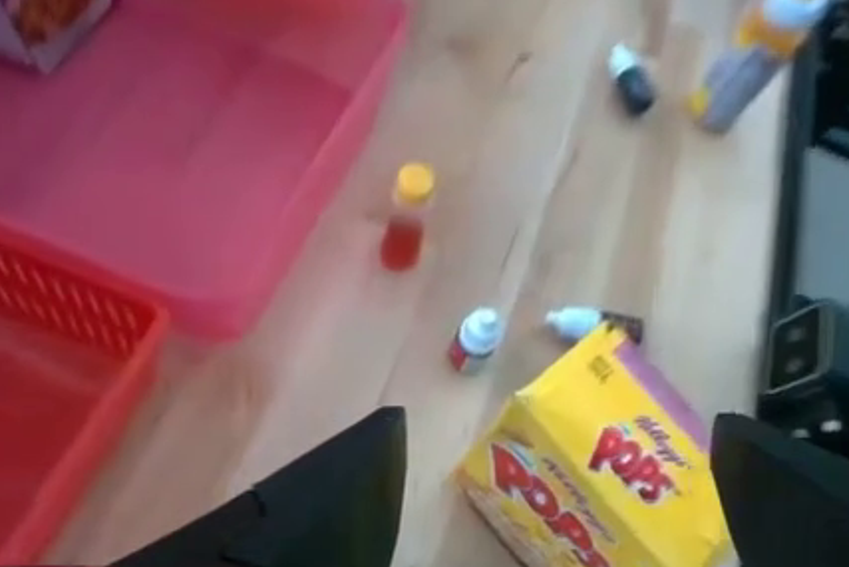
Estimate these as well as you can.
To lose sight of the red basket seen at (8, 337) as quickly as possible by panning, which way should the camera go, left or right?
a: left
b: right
b
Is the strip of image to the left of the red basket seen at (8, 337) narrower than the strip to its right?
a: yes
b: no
a
